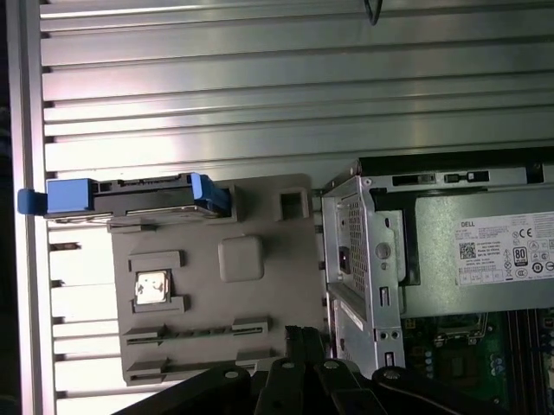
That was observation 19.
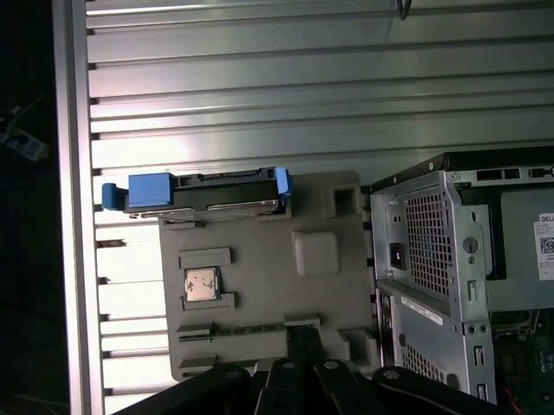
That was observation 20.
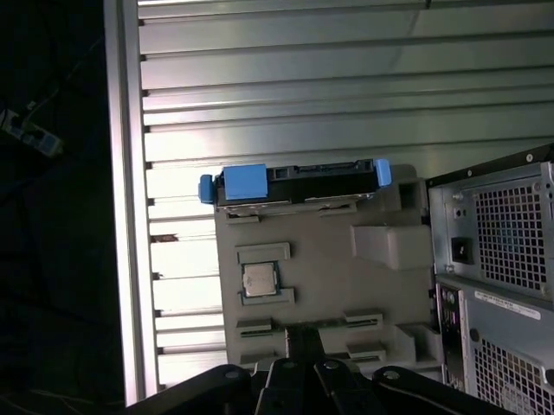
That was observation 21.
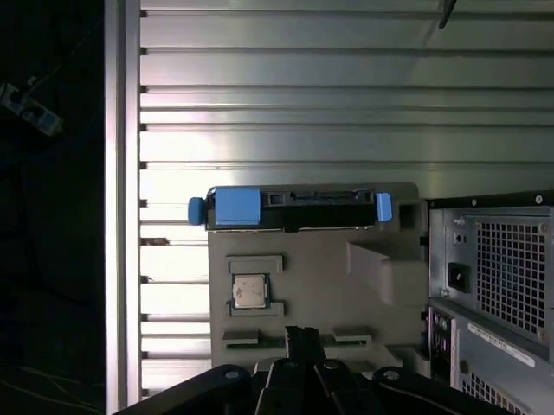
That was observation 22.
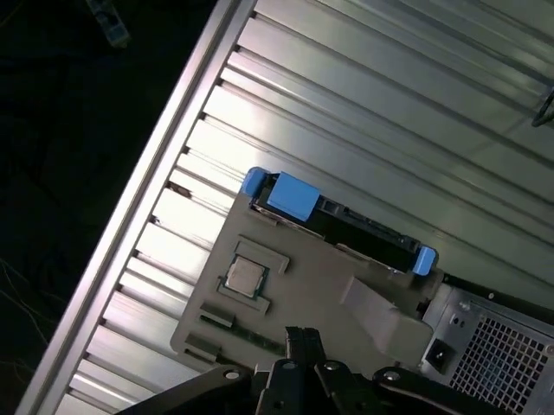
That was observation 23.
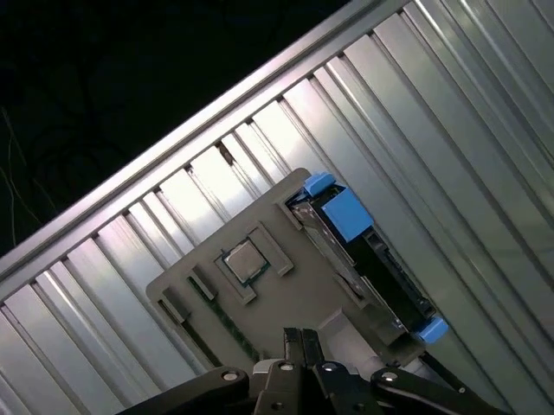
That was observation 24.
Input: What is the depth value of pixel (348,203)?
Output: 19.9 centimetres
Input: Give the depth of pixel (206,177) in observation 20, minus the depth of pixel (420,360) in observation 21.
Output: -10.6 centimetres
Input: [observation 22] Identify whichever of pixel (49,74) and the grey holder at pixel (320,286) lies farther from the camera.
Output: pixel (49,74)
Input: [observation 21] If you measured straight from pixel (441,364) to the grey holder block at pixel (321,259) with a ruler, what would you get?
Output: 15.0 centimetres
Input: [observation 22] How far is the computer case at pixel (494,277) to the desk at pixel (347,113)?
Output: 20.5 centimetres
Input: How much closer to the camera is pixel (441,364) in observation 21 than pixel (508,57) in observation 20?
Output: 6.4 centimetres
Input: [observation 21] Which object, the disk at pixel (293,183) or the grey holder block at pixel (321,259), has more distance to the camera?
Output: the grey holder block
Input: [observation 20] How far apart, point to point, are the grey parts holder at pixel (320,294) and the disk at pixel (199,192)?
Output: 20.1 centimetres
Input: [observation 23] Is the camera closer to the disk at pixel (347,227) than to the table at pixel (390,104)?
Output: yes
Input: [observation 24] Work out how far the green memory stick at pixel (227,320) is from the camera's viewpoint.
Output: 33.4 centimetres
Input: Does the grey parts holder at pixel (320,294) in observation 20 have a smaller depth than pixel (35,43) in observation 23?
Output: yes
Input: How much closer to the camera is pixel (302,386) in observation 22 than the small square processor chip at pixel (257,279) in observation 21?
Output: 25.4 centimetres
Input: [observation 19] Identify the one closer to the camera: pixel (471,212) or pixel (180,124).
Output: pixel (471,212)
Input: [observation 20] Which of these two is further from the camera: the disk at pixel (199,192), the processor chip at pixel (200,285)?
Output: the processor chip
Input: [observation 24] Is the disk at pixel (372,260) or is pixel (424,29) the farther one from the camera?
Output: pixel (424,29)
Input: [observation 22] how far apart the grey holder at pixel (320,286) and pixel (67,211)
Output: 107.6 centimetres
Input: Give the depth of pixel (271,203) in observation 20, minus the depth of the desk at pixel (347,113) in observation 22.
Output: -12.6 centimetres
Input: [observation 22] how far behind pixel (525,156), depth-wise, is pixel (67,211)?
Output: 76.5 centimetres
